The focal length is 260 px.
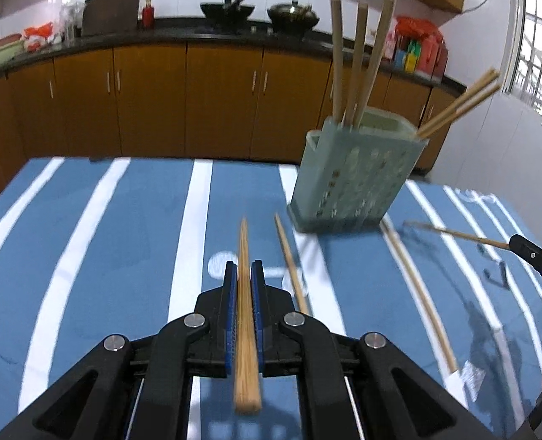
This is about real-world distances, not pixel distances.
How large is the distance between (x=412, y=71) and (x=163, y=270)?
218.8 centimetres

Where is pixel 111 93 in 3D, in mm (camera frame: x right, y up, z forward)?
(-822, 657, 1050)

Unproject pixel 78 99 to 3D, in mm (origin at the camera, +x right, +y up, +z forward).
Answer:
(-1029, 646, 1005)

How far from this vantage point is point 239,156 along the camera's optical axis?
151.5cm

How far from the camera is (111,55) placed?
916 mm

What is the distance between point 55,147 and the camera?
45.07 inches

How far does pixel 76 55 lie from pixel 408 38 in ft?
7.539

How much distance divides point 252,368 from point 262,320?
0.053 feet

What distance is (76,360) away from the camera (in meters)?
0.149

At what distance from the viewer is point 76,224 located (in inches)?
9.86

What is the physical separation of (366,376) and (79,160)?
46.3 cm

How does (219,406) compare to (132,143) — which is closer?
(219,406)

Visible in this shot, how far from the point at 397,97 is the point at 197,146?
51.49 inches

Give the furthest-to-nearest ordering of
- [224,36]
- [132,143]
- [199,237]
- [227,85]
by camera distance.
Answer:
1. [132,143]
2. [227,85]
3. [224,36]
4. [199,237]

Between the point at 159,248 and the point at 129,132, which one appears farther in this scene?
the point at 129,132

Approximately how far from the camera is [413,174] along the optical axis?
1.940 m

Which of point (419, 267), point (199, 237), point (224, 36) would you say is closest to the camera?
point (199, 237)

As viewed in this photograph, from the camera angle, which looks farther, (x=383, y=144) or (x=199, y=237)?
(x=199, y=237)

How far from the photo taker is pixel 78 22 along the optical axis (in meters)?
0.995

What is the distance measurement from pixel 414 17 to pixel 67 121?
107.37 inches

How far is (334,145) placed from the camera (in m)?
0.230

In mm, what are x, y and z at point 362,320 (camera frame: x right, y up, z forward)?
(94, -103, 240)

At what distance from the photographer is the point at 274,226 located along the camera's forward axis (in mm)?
318
